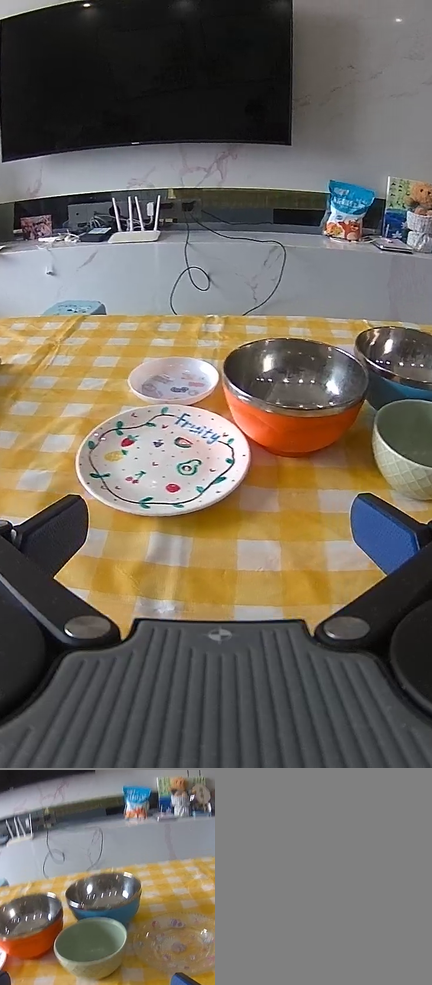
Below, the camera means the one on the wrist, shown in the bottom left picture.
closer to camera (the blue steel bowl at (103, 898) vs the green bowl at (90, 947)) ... the green bowl
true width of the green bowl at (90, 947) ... 9.5 cm
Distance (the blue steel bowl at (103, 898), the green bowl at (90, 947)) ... 10.7 cm
